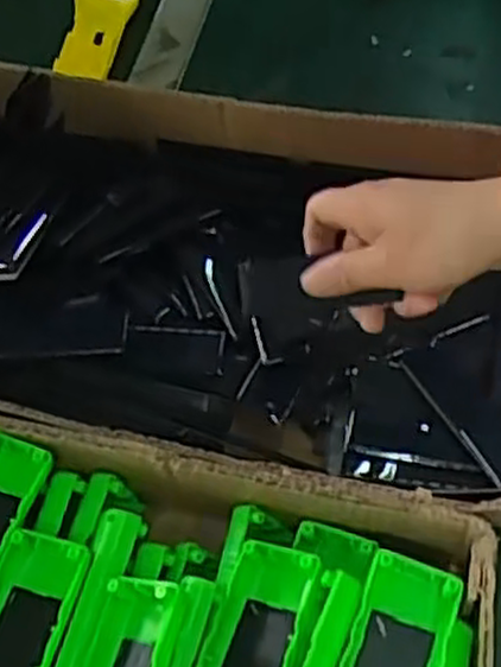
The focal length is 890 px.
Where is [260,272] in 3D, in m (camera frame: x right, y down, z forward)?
(0.006, -0.035, 0.507)

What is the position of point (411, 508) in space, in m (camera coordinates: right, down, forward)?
(0.077, 0.083, 0.440)

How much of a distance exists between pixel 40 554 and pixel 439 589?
19.7 centimetres

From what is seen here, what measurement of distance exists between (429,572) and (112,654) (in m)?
0.155

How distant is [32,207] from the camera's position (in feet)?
1.975

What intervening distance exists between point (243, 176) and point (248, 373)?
145mm

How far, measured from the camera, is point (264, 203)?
23.04 inches

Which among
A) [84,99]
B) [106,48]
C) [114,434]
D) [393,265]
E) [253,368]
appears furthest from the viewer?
[106,48]

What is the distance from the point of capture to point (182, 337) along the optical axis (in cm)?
54.2

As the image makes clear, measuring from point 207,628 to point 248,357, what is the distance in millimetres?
160

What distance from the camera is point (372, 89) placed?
683mm

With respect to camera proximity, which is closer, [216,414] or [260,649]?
[260,649]

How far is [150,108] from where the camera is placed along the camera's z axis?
590 millimetres

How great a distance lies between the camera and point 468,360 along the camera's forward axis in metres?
0.524

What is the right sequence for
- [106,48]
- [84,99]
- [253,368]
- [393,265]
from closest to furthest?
[393,265], [253,368], [84,99], [106,48]

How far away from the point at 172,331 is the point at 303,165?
0.147m

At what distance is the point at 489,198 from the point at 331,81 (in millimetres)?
296

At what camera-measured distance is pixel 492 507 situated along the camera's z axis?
0.431 metres

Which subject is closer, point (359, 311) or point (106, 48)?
point (359, 311)

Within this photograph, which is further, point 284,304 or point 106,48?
point 106,48

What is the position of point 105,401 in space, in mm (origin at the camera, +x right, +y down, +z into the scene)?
(-81, 37, 498)

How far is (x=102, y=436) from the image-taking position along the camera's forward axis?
0.478 meters

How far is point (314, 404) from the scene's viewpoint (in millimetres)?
524
